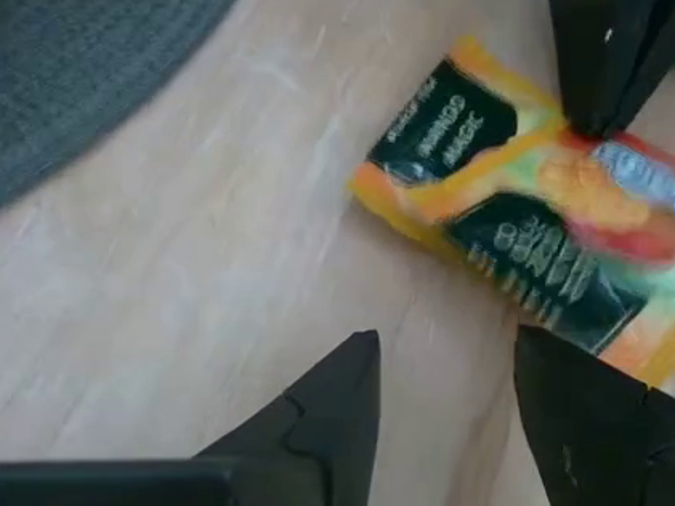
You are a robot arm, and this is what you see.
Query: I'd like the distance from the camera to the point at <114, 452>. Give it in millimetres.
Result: roughly 112 millimetres
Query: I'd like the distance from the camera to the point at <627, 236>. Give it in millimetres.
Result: roughly 115 millimetres
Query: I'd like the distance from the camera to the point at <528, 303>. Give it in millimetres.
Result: roughly 114 millimetres
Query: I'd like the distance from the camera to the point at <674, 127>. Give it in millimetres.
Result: roughly 147 millimetres
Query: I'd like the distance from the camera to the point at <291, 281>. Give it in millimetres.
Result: roughly 126 millimetres
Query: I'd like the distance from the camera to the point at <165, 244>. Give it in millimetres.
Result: roughly 127 millimetres
